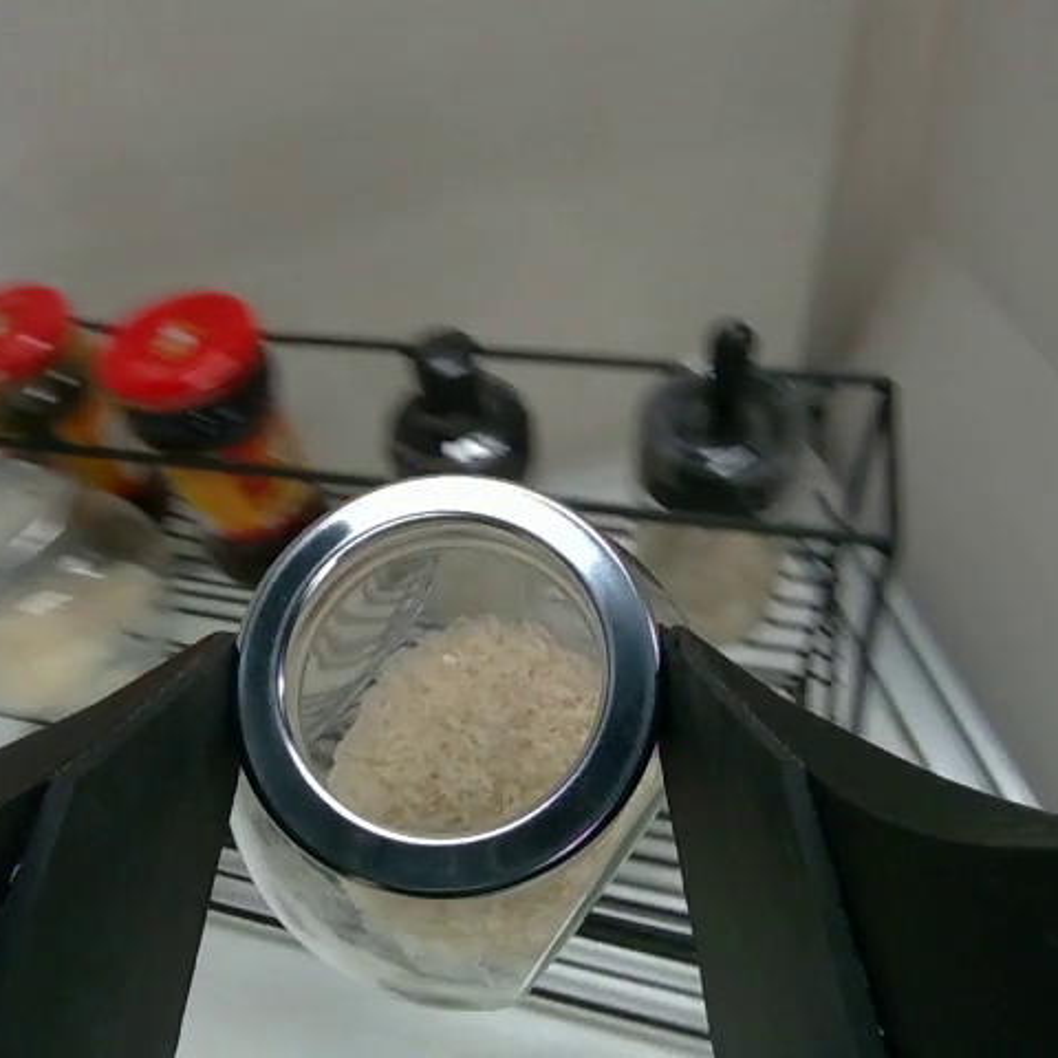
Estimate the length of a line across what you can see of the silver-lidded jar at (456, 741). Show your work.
True size: about 6.1 cm
Edges: (241, 732), (652, 750)
Apparent size = sqrt((652 - 241)^2 + (750 - 732)^2) = 411 px
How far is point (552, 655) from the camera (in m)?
0.152
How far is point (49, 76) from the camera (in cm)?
41.0
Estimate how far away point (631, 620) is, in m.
0.136
